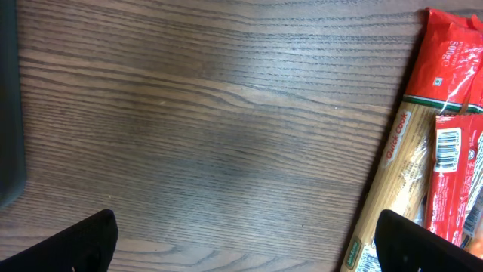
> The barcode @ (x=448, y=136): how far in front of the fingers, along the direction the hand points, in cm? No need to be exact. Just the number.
9
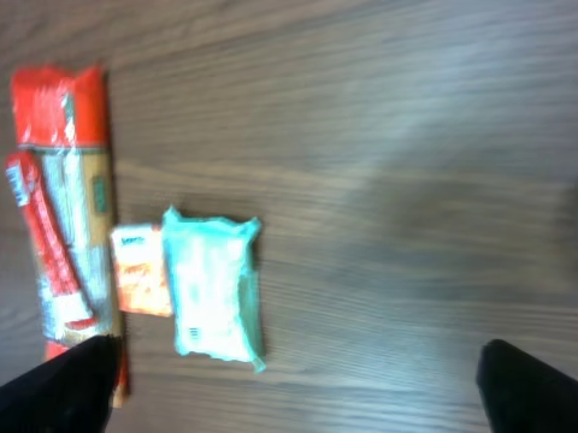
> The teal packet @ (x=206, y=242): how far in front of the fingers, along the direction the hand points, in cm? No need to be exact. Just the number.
18
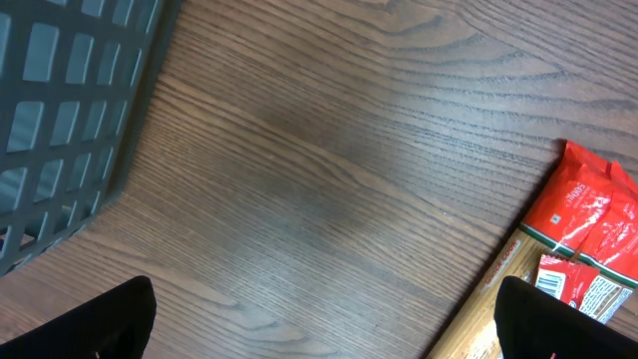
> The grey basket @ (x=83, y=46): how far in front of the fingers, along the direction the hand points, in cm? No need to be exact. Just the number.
11
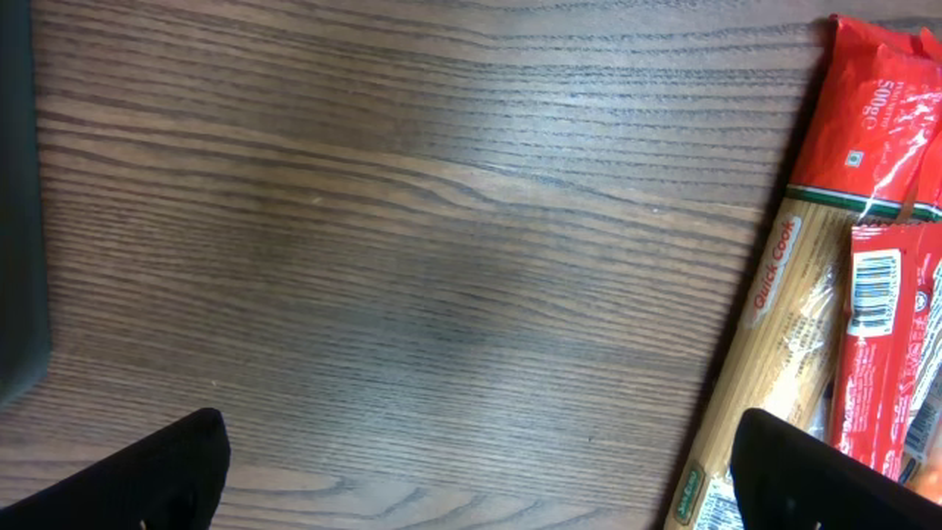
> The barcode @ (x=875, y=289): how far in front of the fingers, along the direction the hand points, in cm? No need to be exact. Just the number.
8
